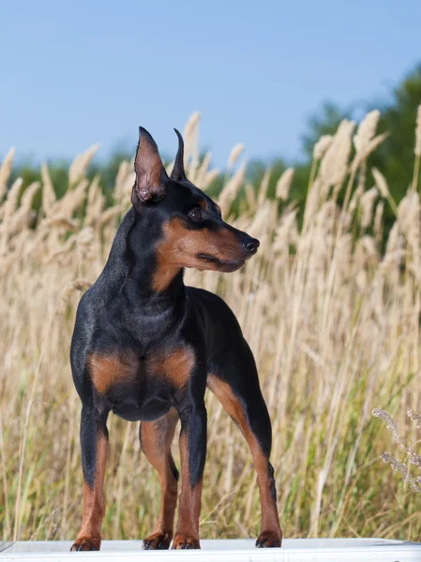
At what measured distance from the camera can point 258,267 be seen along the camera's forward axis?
31.5ft

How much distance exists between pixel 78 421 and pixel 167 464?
2.78 metres

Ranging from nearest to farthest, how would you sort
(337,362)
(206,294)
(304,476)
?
(206,294) < (304,476) < (337,362)

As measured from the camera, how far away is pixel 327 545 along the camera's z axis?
5.12m

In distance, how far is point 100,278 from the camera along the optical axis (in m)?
4.71

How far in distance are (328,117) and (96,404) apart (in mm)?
26324

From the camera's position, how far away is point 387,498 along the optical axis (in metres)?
7.94

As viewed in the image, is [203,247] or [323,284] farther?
[323,284]

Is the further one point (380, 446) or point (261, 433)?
point (380, 446)

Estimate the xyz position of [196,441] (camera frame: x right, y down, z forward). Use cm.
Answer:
(-4, 43, 450)

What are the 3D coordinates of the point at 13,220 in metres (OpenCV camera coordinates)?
(-1.10, -0.34, 9.47)

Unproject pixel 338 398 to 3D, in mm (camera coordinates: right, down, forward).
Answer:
(557, 510, 7320)

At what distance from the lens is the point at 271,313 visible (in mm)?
10078

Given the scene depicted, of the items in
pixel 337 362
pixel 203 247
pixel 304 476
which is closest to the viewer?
pixel 203 247

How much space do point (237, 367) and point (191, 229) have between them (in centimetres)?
84

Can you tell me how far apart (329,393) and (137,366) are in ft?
12.3

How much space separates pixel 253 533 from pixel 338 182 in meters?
1.61

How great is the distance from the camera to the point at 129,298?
4.55 meters

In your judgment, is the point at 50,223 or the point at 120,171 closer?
the point at 50,223

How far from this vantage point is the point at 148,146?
4492 mm

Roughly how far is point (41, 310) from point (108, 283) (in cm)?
523

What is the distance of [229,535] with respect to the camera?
7.61 m

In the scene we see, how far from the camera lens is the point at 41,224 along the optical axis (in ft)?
28.5
